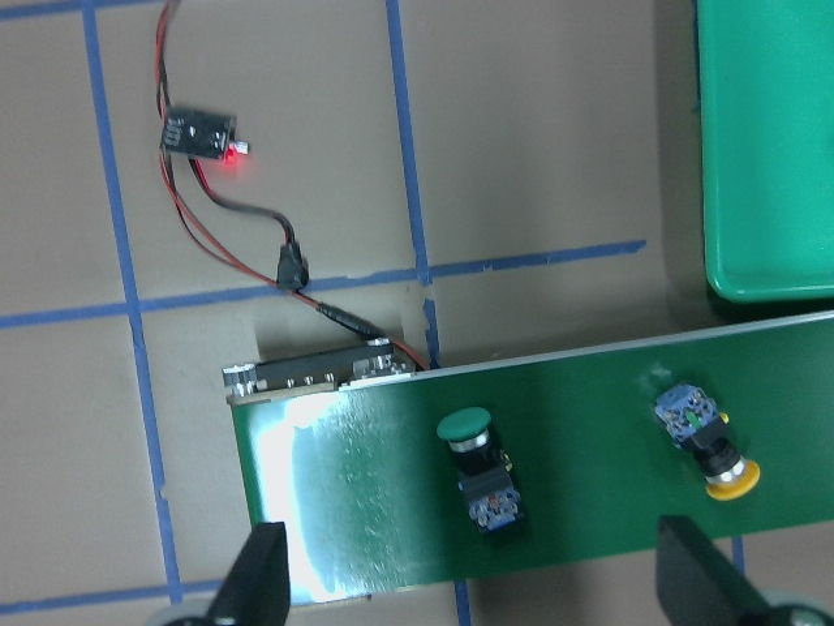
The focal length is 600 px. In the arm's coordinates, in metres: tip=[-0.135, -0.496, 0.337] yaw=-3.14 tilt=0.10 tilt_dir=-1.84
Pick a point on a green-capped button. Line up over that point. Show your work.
Green-capped button: pixel (467, 423)
Where the gripper would land: (431, 390)
Offset right in the picture ≈ 0.025 m
Offset up in the picture ≈ -0.023 m
Picture right, in the arm's axes = (cos(yaw), sin(yaw)) = (cos(-3.14), sin(-3.14)) = (-1.000, -0.002)
Picture up, in the arm's axes = (-sin(yaw), cos(yaw)) = (0.002, -1.000)
Move = offset right × picture right + offset up × picture up = 0.025 × (-1.000, -0.002) + (-0.023) × (0.002, -1.000) = (-0.025, 0.023) m
Target = tip + move = (-0.135, -0.496) + (-0.025, 0.023) = (-0.160, -0.473) m
Length of the move = √((-0.025)² + 0.023²) = 0.034 m
Lined up before the move (within 0.02 m)? 0.034 ≥ 0.02, so no
